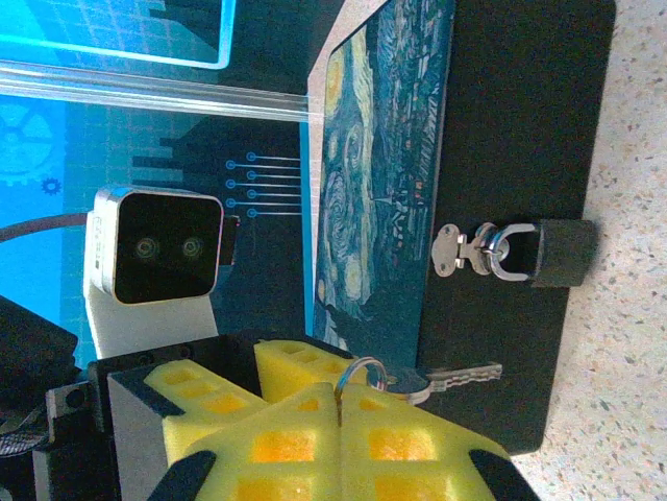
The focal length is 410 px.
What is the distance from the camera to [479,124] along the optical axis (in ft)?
0.558

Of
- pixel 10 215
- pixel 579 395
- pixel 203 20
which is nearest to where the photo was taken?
pixel 579 395

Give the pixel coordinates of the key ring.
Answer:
(361, 364)

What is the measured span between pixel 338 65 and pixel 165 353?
22.9 centimetres

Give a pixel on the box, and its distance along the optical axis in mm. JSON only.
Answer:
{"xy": [521, 104], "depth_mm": 175}

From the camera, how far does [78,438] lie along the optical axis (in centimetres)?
13.4

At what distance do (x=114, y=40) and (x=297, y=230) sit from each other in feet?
1.395

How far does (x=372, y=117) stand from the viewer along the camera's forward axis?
23.0 cm

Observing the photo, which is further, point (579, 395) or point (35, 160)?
point (35, 160)

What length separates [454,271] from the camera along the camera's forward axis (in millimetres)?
180

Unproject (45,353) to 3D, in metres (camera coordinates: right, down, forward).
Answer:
(-0.134, 0.045, 0.186)

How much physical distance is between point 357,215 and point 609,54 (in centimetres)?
14.8

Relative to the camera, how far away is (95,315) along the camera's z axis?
0.154 m

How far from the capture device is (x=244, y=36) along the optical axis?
2.005ft

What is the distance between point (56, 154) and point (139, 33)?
25.6 centimetres

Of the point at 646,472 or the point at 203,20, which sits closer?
the point at 646,472

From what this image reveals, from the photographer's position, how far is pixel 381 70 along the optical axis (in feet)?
0.713

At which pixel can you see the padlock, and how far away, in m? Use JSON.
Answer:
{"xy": [558, 253], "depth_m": 0.181}

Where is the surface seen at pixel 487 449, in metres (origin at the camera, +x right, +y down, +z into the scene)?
(0.024, 0.030, 0.063)

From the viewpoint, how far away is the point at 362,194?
9.73 inches
